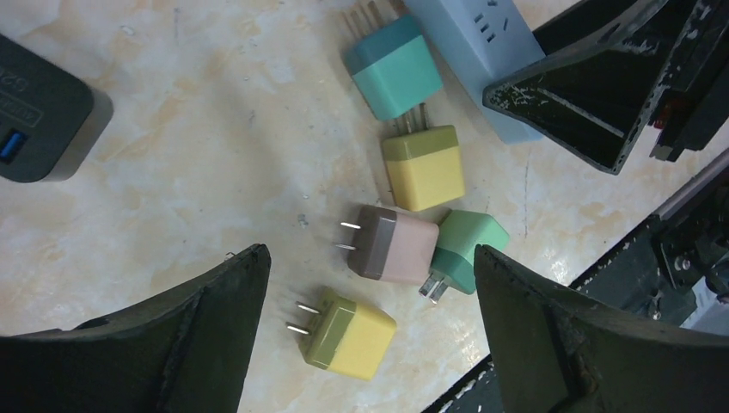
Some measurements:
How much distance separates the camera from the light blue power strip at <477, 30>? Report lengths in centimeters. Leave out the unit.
20.4
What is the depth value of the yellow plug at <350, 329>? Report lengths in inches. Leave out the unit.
8.2
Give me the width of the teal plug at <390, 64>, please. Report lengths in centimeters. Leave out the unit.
4.4
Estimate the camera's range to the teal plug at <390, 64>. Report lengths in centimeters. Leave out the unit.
20.2
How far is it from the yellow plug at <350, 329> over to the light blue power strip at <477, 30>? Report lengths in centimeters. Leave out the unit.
18.0
